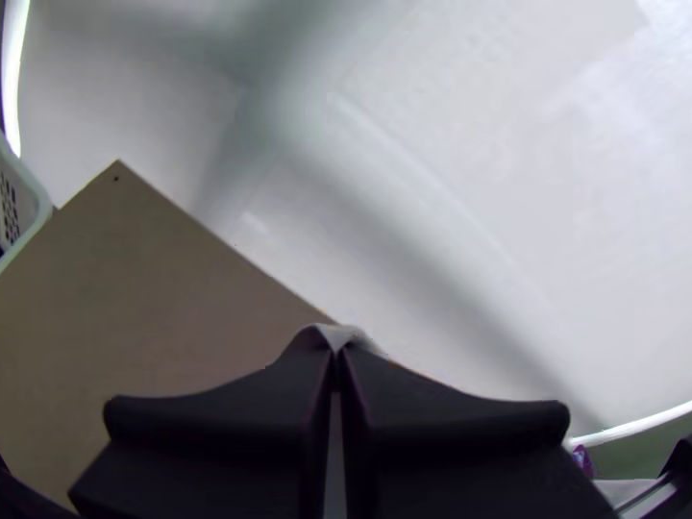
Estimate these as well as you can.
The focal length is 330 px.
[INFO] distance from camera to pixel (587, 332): 457 millimetres
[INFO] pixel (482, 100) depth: 277 millimetres
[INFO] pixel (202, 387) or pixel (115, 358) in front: Pixel (115, 358)
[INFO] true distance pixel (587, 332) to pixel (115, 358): 683 millimetres
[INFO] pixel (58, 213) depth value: 274 millimetres
